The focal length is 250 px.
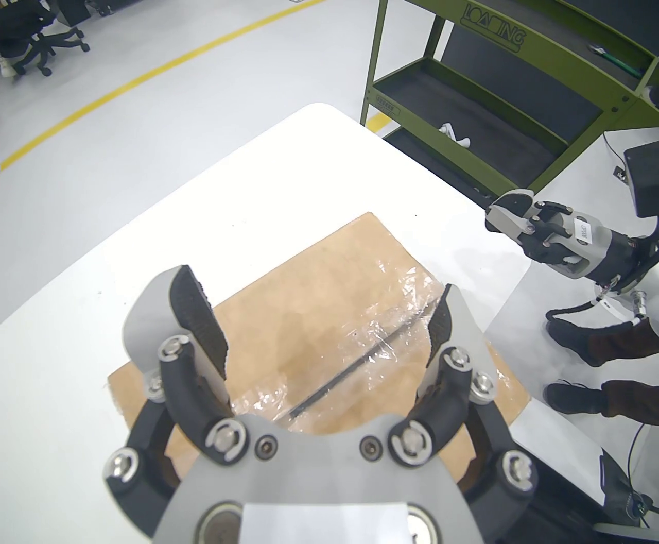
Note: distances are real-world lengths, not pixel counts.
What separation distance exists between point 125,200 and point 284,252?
124.0 cm

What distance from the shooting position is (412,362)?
0.216 m

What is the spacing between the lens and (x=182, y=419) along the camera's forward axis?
0.064 m

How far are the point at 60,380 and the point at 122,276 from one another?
0.602 feet

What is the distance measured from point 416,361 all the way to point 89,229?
153.8 cm

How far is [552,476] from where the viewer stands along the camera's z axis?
1.645 feet

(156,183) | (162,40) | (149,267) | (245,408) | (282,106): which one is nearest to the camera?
(245,408)

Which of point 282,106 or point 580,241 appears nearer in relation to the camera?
point 580,241

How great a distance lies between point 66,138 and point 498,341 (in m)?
2.581

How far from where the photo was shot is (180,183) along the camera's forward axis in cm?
124.8

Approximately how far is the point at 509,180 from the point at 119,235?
988 millimetres

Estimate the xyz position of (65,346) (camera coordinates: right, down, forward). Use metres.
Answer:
(-0.413, 0.117, 0.370)

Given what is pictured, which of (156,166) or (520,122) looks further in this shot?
(156,166)

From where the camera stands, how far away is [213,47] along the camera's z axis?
1759 millimetres

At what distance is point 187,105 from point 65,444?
5.950 feet

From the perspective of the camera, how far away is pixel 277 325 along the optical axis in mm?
227

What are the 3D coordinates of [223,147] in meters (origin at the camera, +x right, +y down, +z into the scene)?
(-0.545, -0.709, 1.354)

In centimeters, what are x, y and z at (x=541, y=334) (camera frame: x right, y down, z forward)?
(95.2, 25.7, 100.6)

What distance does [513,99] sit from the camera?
971 mm

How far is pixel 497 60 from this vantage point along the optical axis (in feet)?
3.068

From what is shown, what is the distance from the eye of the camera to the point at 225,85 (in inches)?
61.82

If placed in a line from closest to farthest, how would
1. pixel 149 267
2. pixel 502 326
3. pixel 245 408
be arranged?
pixel 245 408
pixel 149 267
pixel 502 326

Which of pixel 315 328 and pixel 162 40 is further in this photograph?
pixel 162 40
